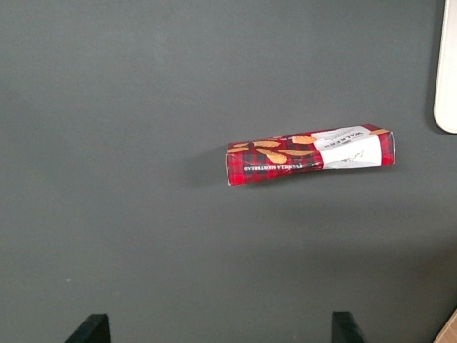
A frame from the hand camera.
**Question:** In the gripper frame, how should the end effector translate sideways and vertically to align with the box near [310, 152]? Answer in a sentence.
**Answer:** The sideways and vertical offset from the gripper's axis to the box near [310, 152] is 0.096 metres right and 0.051 metres up.

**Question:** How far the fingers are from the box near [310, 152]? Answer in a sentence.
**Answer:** The gap between the jaw tips and the box is about 0.351 metres.

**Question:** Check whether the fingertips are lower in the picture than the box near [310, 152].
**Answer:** Yes.

